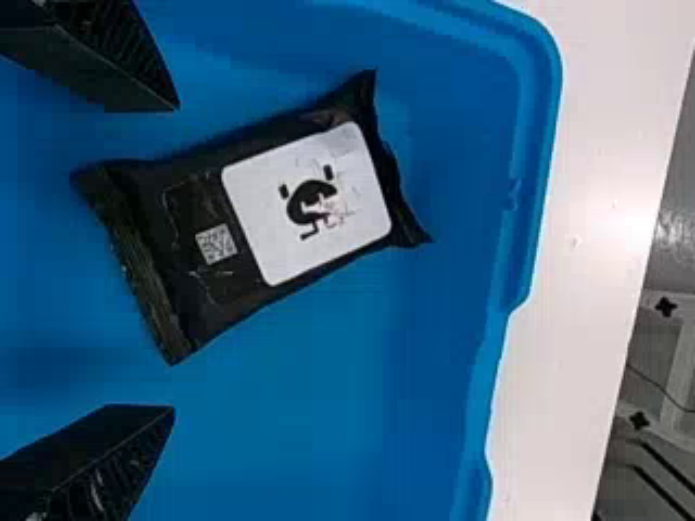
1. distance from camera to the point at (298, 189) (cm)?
approximately 20.8cm
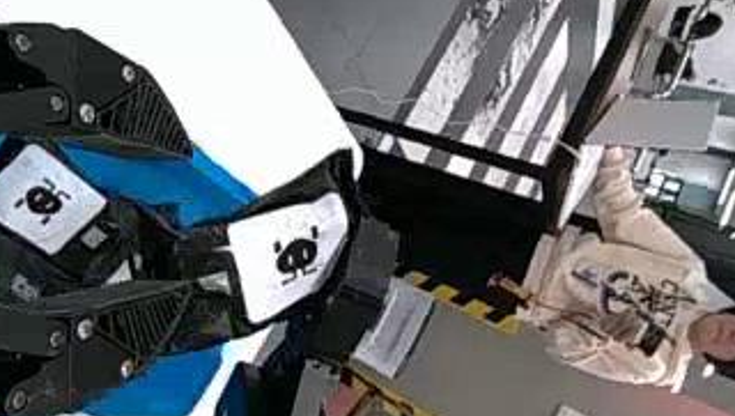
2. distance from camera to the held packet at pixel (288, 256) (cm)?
approximately 25.2cm
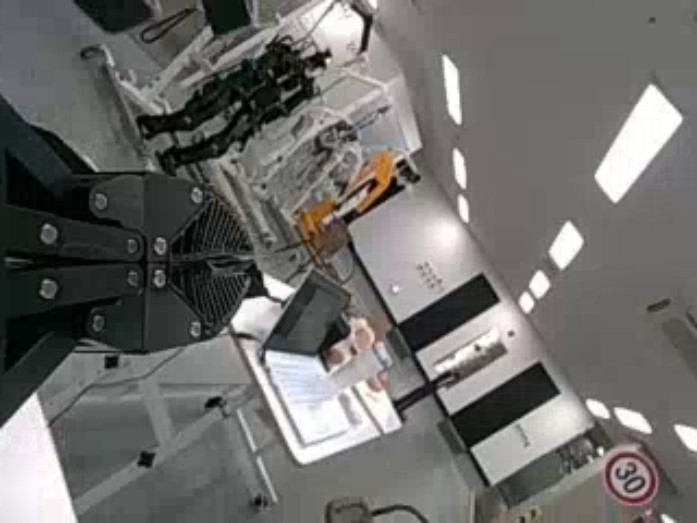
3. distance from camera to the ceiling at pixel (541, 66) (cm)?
approximately 341.4cm
